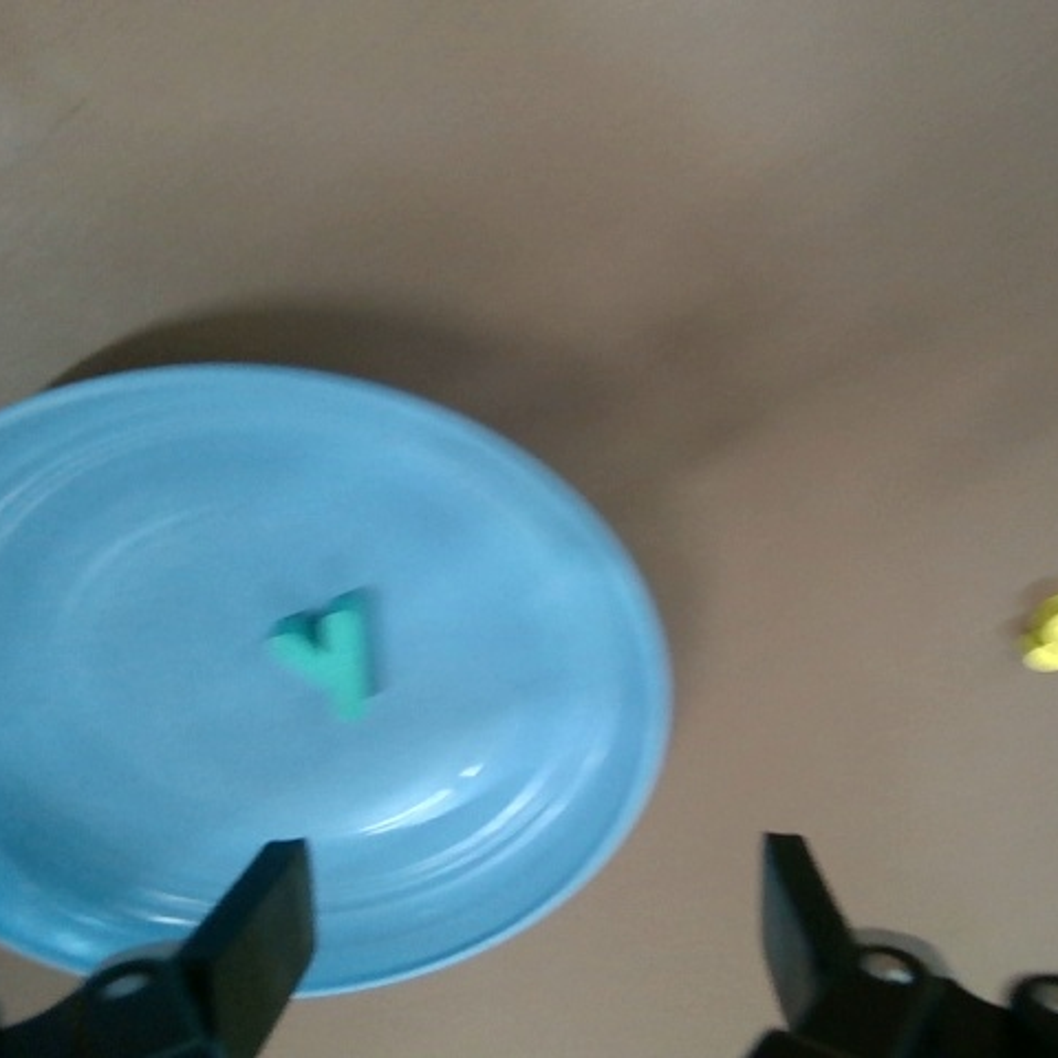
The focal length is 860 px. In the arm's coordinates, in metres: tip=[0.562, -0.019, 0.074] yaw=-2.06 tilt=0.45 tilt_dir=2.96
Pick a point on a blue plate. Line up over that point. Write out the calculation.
Blue plate: pixel (587, 662)
Where the gripper would land: (512, 635)
Error right in the image ≈ 0.019 m
Error up in the image ≈ -0.009 m
Image right, in the arm's axes = (cos(yaw), sin(yaw)) = (cos(-2.06), sin(-2.06)) = (-0.470, -0.883)
Image up, in the arm's axes = (-sin(yaw), cos(yaw)) = (0.883, -0.470)
Move = error right · image right + error up · image up = 0.019 · (-0.470, -0.883) + (-0.009) · (0.883, -0.470) = (-0.017, -0.013) m
Goal = tip + move = (0.562, -0.019) + (-0.017, -0.013) = (0.545, -0.032) m
Distance to move = √((-0.017)² + (-0.013)²) = 0.021 m
Already lined up (within 0.02 m)? 0.021 ≥ 0.02, so no
